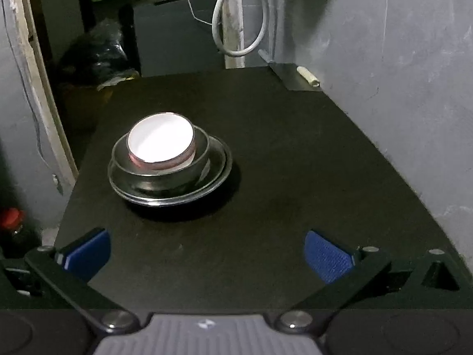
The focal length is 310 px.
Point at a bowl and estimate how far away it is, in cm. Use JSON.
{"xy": [161, 141], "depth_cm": 37.9}
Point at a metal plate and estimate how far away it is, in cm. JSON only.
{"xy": [220, 154], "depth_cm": 41.3}
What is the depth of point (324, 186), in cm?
38.9
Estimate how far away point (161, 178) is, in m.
0.35
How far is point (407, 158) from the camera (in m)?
0.38
